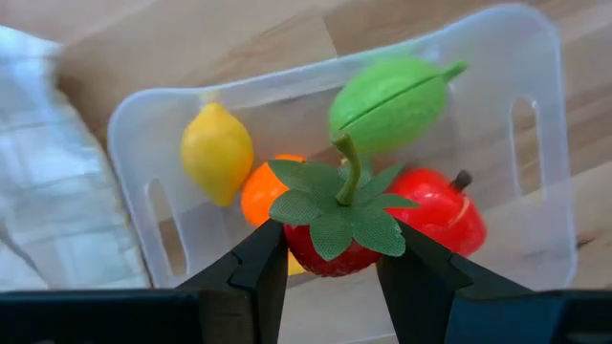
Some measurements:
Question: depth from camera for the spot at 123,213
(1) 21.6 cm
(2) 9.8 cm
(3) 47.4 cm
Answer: (1)

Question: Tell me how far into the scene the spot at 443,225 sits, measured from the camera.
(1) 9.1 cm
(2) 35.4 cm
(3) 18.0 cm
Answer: (3)

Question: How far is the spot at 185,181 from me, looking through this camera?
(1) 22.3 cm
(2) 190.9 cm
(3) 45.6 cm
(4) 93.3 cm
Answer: (1)

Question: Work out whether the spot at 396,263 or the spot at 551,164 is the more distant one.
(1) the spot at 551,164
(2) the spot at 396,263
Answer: (1)

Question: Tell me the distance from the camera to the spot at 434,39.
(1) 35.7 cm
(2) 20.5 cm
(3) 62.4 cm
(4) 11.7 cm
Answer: (2)

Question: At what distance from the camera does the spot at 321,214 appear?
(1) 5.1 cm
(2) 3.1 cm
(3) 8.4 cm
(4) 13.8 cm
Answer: (3)

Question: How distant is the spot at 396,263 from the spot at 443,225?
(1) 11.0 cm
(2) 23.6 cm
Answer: (1)

